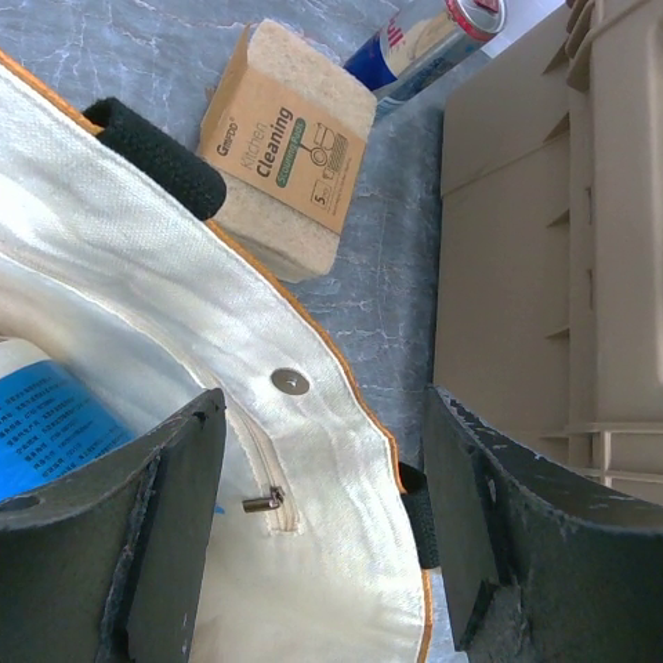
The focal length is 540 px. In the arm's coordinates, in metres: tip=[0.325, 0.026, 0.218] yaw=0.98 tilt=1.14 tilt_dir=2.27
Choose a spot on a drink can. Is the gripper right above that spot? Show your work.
Drink can: pixel (430, 35)
Where the gripper would land: (144, 424)
Gap right in the image: about 0.140 m
Gap up in the image: about 0.248 m
Image right, in the arm's axes = (cos(yaw), sin(yaw)) = (cos(0.98), sin(0.98)) = (0.557, 0.830)
Image up, in the arm's axes = (-sin(yaw), cos(yaw)) = (-0.830, 0.557)
Move = gap right * image right + gap up * image up = 0.140 * (0.557, 0.830) + 0.248 * (-0.830, 0.557) = (-0.128, 0.254) m
New position = tip + move = (0.325, 0.026) + (-0.128, 0.254) = (0.197, 0.280) m
Length of the move = sqrt((-0.128)^2 + 0.254^2) = 0.284 m
Lined up (within 0.02 m)? 0.284 >= 0.02, so no
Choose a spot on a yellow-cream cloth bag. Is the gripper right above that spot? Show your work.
Yellow-cream cloth bag: pixel (68, 254)
Where the gripper would land: (144, 424)
Gap right in the image: about -0.065 m
Gap up in the image: about 0.038 m
Image right, in the arm's axes = (cos(yaw), sin(yaw)) = (cos(0.98), sin(0.98)) = (0.557, 0.830)
Image up, in the arm's axes = (-sin(yaw), cos(yaw)) = (-0.830, 0.557)
Move = gap right * image right + gap up * image up = -0.065 * (0.557, 0.830) + 0.038 * (-0.830, 0.557) = (-0.068, -0.033) m
New position = tip + move = (0.325, 0.026) + (-0.068, -0.033) = (0.257, -0.007) m
Length of the move = sqrt((-0.068)^2 + (-0.033)^2) = 0.076 m
Lined up (within 0.02 m)? 0.076 >= 0.02, so no
